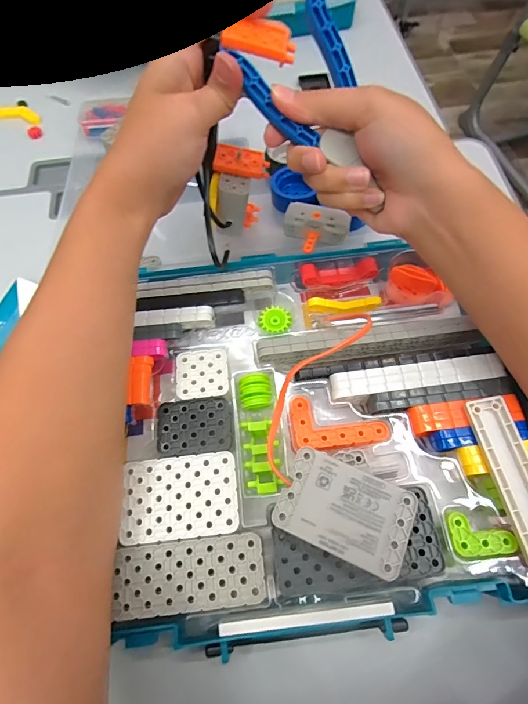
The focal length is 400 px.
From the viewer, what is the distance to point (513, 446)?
25.6cm

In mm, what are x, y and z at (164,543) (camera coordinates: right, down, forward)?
(-62, 119, 247)

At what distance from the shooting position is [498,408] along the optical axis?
26.5 cm

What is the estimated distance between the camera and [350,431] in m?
0.273

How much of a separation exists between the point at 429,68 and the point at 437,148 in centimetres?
160.7

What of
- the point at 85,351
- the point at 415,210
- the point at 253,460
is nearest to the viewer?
the point at 85,351

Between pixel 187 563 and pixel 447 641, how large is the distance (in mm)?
173

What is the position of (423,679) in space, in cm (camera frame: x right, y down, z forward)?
(9.7, 20.0, 24.1)

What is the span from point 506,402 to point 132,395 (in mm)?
262

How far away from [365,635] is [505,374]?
0.647ft

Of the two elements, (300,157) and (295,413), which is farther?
(295,413)

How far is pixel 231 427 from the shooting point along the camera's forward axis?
27.5cm

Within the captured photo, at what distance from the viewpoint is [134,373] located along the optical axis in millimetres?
293

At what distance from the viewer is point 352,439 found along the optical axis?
271 mm

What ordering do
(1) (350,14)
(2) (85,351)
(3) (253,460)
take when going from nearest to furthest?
(2) (85,351)
(3) (253,460)
(1) (350,14)

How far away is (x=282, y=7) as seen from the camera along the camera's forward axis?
493mm

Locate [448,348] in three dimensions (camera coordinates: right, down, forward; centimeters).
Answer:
(15.0, -0.3, 32.2)

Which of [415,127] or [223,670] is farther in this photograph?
[223,670]

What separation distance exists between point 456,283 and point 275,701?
0.283m

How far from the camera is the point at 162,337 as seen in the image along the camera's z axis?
30.4 centimetres

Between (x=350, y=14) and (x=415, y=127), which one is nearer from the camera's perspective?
(x=415, y=127)

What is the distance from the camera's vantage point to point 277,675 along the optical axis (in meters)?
0.247

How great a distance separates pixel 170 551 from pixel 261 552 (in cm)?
5.6
